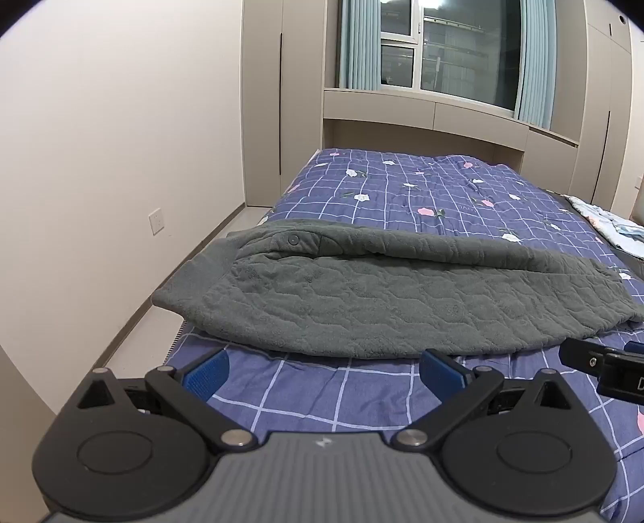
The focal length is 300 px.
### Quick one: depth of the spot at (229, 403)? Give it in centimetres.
~25.0 centimetres

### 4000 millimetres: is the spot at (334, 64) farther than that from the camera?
no

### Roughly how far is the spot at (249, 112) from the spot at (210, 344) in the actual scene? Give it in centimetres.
~185.9 centimetres

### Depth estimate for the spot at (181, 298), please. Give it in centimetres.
~32.0 centimetres

